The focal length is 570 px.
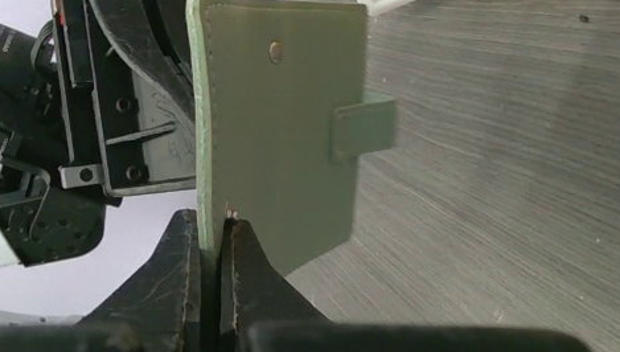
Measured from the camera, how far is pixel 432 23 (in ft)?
1.350

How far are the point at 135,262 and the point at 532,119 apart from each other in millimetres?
643

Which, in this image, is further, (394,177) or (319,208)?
(394,177)

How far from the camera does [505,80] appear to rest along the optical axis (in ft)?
1.107

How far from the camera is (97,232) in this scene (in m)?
0.351

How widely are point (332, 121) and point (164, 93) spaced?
0.214ft

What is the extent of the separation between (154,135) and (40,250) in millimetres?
182

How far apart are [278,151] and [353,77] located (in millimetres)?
47

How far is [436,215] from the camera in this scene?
36.2cm

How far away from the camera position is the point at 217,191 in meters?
0.131

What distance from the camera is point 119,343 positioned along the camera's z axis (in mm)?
35

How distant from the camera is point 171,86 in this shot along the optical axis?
0.207m

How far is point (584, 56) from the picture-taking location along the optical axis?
0.295 m

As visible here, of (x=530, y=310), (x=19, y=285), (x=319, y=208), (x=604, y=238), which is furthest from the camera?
(x=19, y=285)

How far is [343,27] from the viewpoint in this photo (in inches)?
7.14

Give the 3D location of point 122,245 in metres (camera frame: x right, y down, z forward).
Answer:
(-0.272, 0.101, 0.800)

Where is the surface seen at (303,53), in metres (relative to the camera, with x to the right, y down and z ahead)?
(-0.002, -0.035, 0.165)

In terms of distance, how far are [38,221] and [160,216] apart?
1.572ft

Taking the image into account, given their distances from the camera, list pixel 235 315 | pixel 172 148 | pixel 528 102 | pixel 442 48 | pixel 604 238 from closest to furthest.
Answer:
pixel 235 315 < pixel 172 148 < pixel 604 238 < pixel 528 102 < pixel 442 48

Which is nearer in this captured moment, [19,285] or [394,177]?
[394,177]

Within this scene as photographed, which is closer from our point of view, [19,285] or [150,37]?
[150,37]

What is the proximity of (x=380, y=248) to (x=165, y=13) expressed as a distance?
233 mm

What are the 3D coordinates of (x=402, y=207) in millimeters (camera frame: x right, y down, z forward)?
(59, 20, 393)
